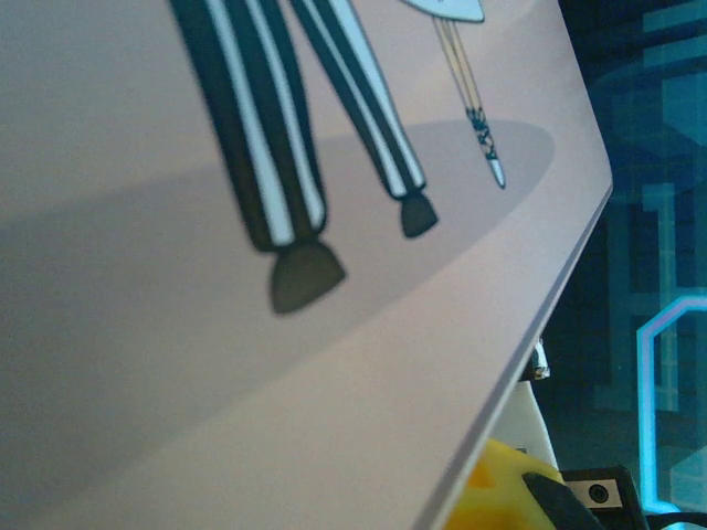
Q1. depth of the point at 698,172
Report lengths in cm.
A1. 52.7

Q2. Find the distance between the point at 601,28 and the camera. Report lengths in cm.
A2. 56.3

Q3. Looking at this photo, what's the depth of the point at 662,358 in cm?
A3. 55.9

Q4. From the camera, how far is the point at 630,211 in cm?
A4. 56.4

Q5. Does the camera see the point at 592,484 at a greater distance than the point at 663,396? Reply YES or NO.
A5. NO.

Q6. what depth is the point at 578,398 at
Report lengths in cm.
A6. 61.0

